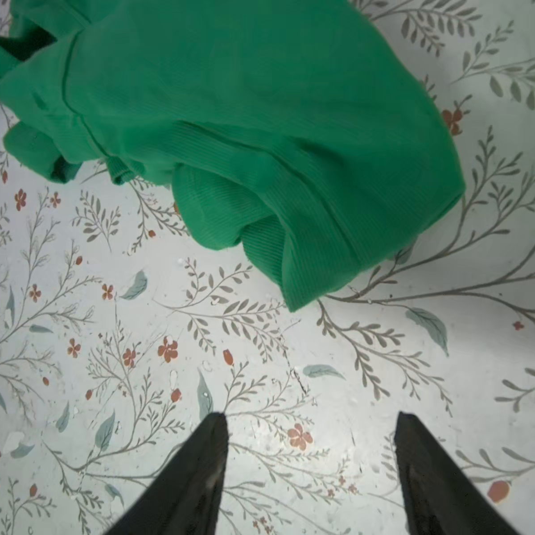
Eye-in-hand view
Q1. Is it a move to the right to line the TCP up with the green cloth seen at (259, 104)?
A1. No.

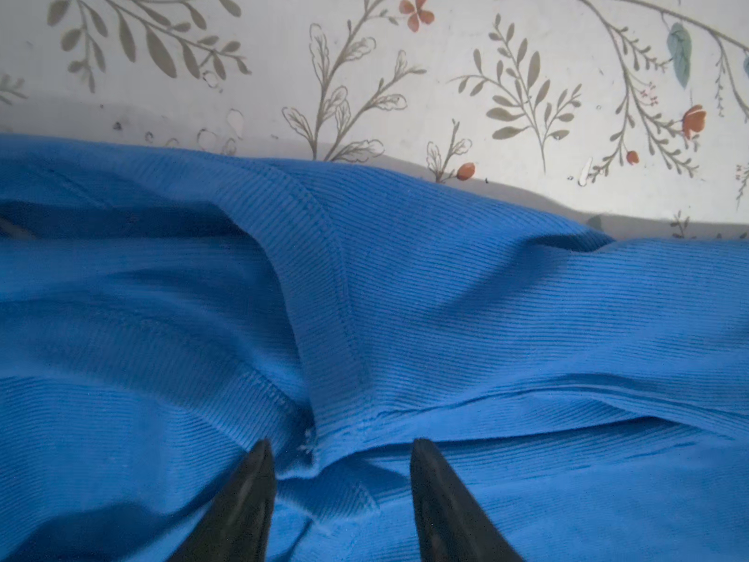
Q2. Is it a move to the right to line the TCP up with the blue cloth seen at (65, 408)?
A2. No.

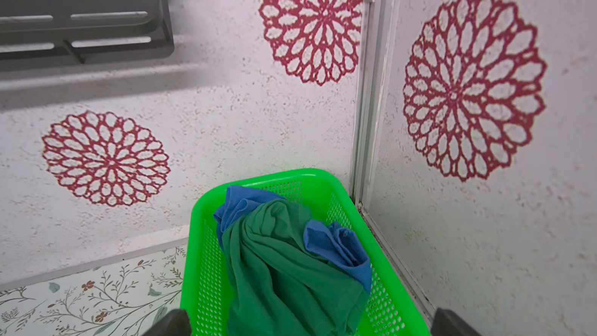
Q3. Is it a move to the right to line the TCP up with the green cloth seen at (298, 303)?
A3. No.

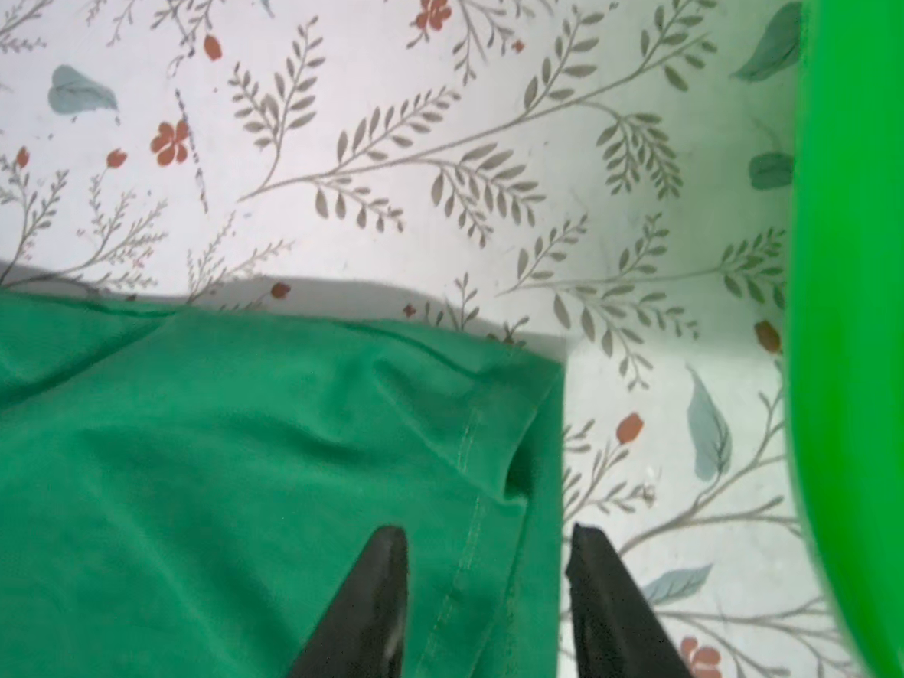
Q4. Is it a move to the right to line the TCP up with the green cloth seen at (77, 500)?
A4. No.

